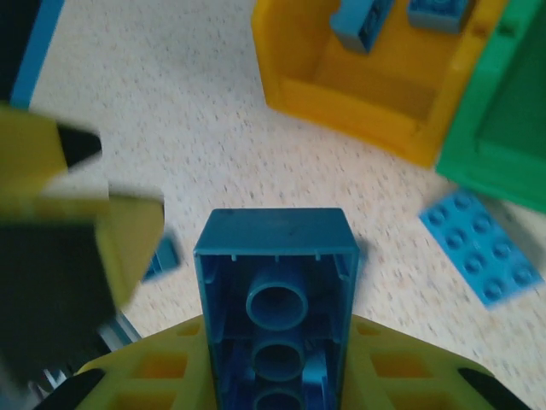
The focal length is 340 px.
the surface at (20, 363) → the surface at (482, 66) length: 19.0 centimetres
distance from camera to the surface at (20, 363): 9.3 centimetres
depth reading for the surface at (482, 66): 13.4 centimetres
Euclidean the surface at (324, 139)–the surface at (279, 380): 19.9 centimetres
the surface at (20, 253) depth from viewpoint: 8.1 centimetres
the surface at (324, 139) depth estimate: 25.0 centimetres
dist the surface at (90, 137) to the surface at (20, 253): 12.6 centimetres
